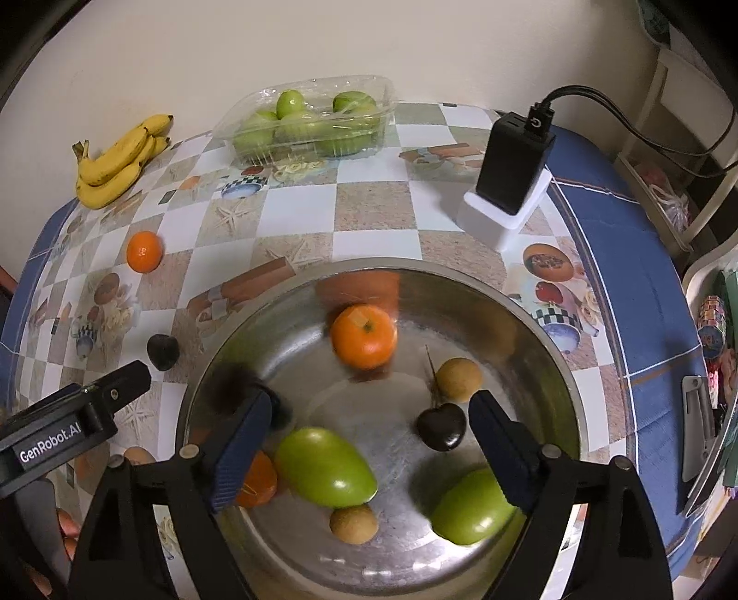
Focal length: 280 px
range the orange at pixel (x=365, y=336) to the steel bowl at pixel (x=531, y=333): 97 millimetres
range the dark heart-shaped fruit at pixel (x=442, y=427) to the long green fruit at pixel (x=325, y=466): 64 millimetres
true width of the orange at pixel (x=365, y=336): 38 millimetres
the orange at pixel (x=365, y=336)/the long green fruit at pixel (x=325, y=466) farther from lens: the orange
